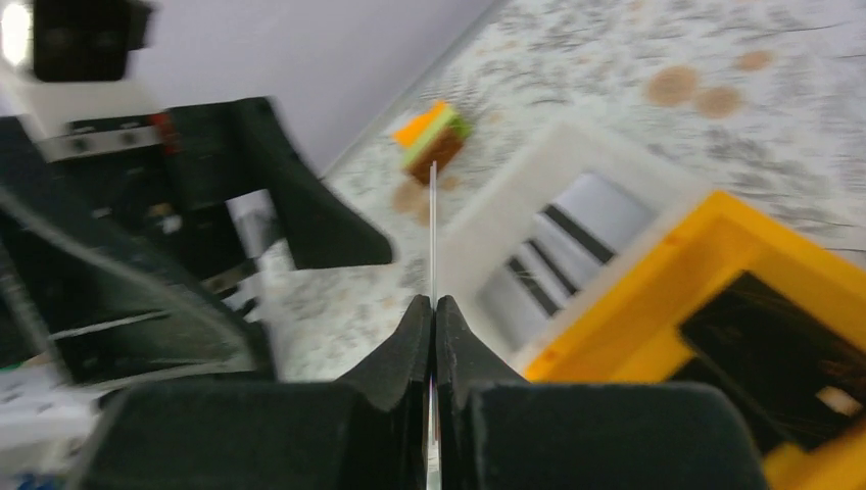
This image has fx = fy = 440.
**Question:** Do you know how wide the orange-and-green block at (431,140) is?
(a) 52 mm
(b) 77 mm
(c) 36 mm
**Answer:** b

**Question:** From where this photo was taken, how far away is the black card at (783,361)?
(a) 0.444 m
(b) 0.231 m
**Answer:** b

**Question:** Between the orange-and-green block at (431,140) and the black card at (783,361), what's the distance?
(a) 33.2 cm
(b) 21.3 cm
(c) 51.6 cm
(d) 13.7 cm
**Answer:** a

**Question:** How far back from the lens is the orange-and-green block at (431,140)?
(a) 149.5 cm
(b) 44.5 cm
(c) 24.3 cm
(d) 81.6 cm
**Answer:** b

